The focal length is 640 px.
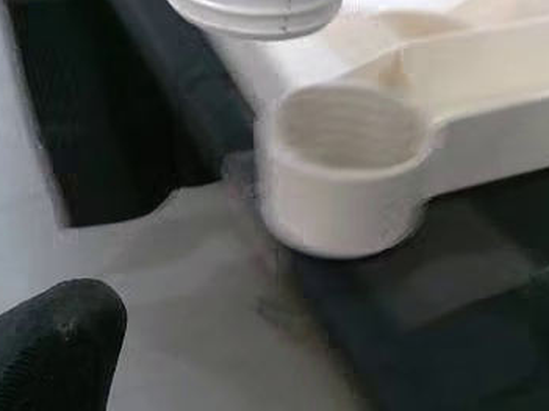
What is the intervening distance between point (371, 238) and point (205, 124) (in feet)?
0.366

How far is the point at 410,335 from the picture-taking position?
0.583 ft

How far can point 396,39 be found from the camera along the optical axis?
9.73 inches

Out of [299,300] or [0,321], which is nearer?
[0,321]

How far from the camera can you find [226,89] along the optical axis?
29.9cm

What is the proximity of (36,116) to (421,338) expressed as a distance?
0.782 m

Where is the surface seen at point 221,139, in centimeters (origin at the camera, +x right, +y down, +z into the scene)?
(-2.2, -2.7, 26.8)

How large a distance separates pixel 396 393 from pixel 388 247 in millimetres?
51

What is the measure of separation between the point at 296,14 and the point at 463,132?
7.2 centimetres

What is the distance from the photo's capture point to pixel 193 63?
0.319m

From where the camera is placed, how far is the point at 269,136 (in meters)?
0.194

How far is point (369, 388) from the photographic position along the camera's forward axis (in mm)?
173

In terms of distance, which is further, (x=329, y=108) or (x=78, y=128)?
(x=78, y=128)

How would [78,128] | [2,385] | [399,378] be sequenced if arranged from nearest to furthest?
[2,385] → [399,378] → [78,128]

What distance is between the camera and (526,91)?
0.235m

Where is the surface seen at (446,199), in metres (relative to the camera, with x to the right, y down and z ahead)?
(0.061, -0.002, 0.225)

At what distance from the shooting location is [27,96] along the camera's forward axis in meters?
0.828
